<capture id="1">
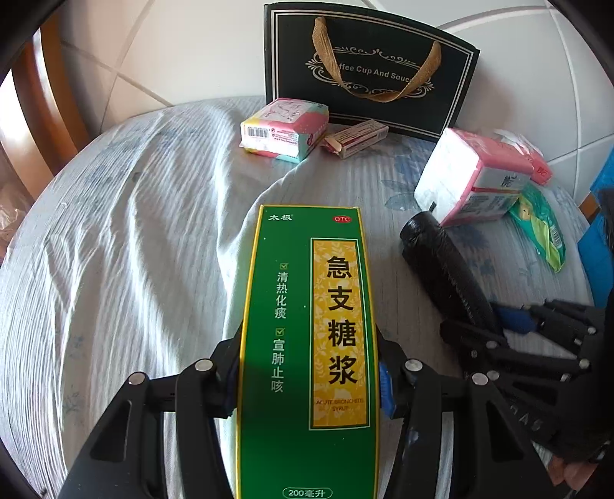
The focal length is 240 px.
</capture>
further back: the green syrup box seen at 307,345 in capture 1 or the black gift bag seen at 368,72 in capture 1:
black gift bag
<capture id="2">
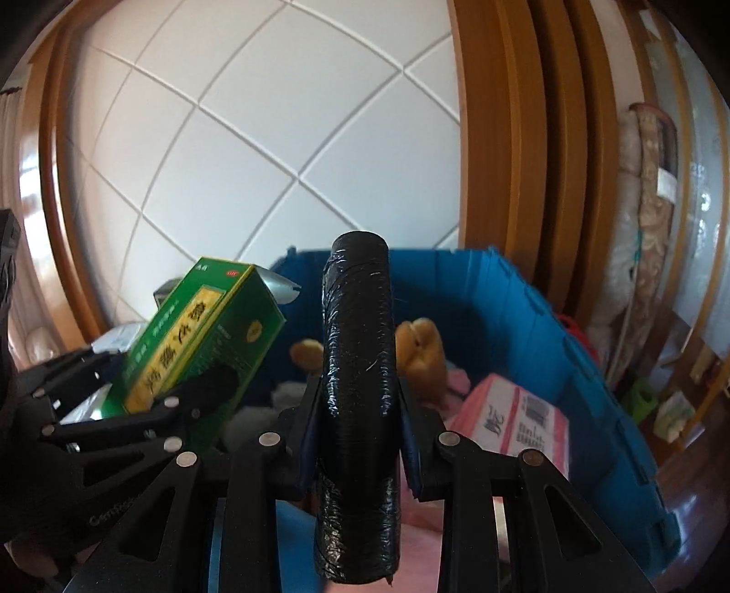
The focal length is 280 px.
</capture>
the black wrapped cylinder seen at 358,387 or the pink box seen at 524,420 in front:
black wrapped cylinder
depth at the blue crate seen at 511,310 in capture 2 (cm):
37
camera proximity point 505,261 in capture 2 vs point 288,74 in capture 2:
point 505,261 in capture 2
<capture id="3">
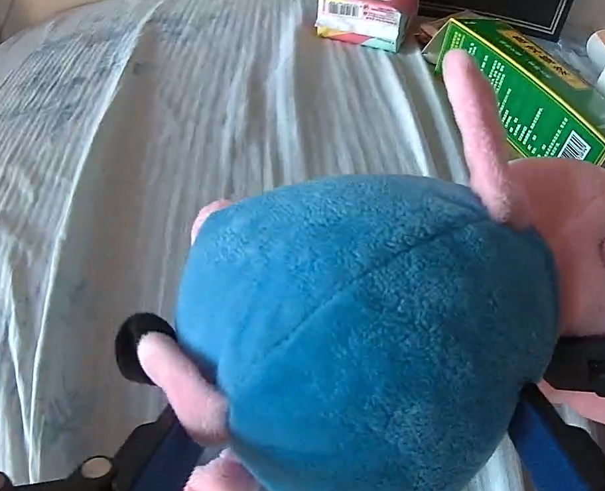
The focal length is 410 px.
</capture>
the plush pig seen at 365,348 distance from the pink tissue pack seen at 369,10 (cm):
29
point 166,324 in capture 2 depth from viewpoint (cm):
13
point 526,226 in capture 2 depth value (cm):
56
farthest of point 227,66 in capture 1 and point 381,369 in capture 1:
point 227,66 in capture 1
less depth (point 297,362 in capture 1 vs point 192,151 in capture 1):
point 297,362 in capture 1
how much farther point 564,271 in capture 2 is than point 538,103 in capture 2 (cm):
20
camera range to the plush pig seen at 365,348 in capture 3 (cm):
7
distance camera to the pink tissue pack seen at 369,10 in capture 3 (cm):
28
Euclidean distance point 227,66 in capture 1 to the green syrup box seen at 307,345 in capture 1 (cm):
46
